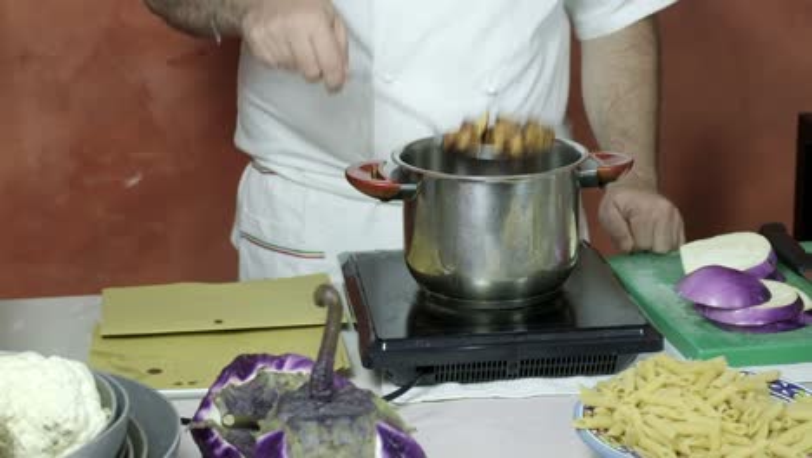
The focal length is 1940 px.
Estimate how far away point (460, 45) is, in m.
2.405
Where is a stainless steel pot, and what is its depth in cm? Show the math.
Position in the image: (488, 214)
Edge pixels: (349, 179), (578, 217)
Size in the image = √((578 - 349)² + (217 - 179)²) = 232 px
Real size ≈ 23.2 cm
Depth = focal length × real size / size in the image = 1940 × 23.2 / 232 = 194.0 cm
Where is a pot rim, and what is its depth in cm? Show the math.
Position in the image: (488, 177)
Edge pixels: (392, 162), (589, 155)
Size in the image = √((589 - 392)² + (162 - 155)²) = 197 px
Real size ≈ 20.1 cm
Depth = focal length × real size / size in the image = 1940 × 20.1 / 197 = 197.9 cm
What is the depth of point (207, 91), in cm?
300.2
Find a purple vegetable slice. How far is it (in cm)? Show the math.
Position in the image: (762, 311)
Edge pixels: (700, 313), (800, 300)
Size in the image = √((800 - 700)² + (313 - 300)²) = 101 px
Real size ≈ 10.6 cm
Depth = focal length × real size / size in the image = 1940 × 10.6 / 101 = 203.6 cm
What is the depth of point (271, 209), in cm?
250.9
